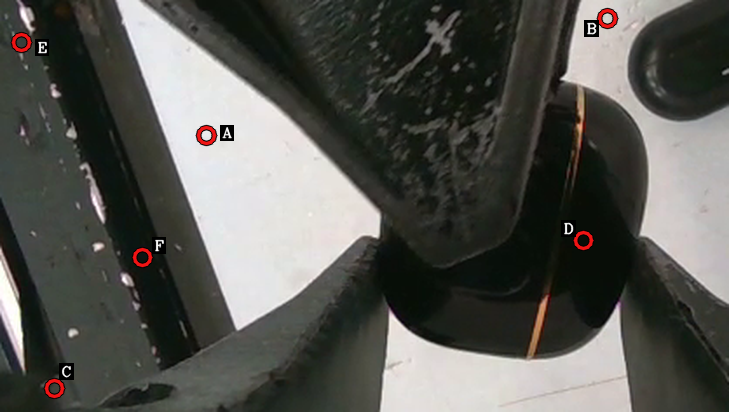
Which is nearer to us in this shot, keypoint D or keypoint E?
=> keypoint D
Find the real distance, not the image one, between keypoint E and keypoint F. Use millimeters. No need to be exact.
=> 97
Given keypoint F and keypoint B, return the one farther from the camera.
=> keypoint F
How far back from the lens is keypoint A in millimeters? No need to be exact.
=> 313
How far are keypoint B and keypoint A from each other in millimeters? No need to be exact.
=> 163
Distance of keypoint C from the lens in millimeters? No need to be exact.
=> 343
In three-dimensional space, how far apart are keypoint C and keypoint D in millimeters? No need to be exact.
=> 283
